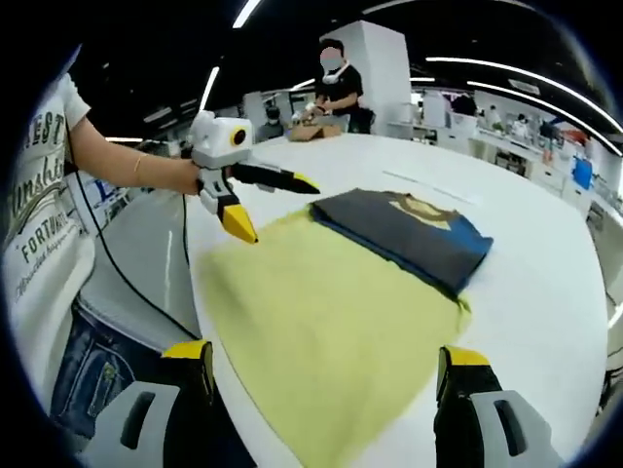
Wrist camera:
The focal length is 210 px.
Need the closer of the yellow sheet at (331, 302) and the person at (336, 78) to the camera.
yellow sheet
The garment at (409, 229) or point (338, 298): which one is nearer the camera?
point (338, 298)
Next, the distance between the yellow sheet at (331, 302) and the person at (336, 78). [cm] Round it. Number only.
161
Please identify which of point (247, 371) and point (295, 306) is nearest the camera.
point (247, 371)
